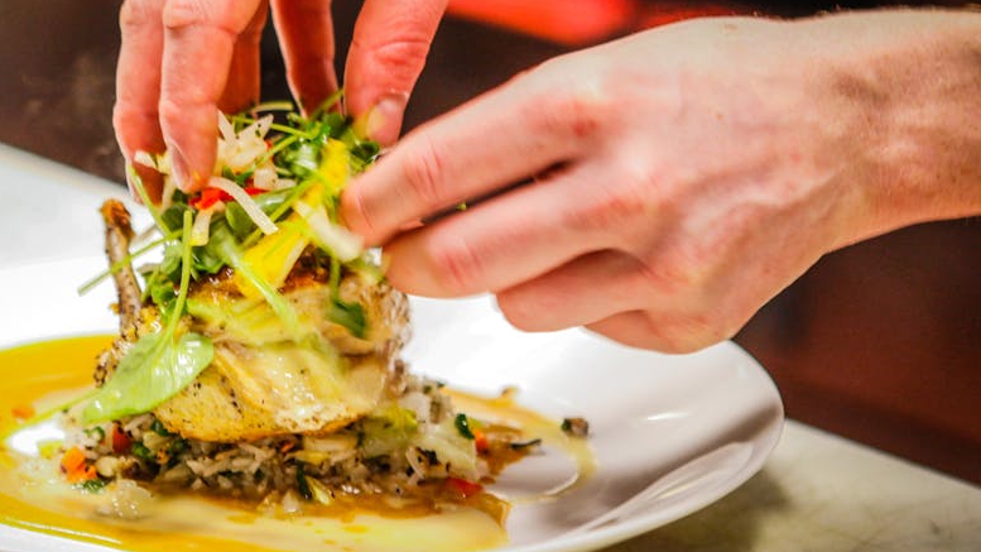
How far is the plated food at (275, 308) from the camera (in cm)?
66.1
